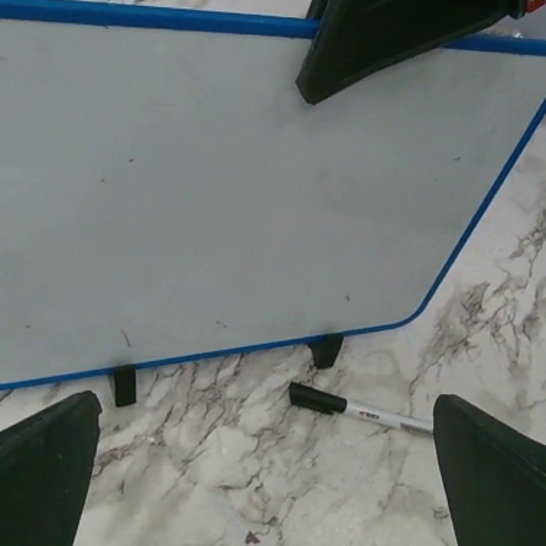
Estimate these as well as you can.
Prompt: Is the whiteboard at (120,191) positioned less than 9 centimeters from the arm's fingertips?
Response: no

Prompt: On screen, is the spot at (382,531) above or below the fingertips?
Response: below

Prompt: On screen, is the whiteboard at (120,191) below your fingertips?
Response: no

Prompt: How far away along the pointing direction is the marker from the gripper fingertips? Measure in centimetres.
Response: 13.5 centimeters

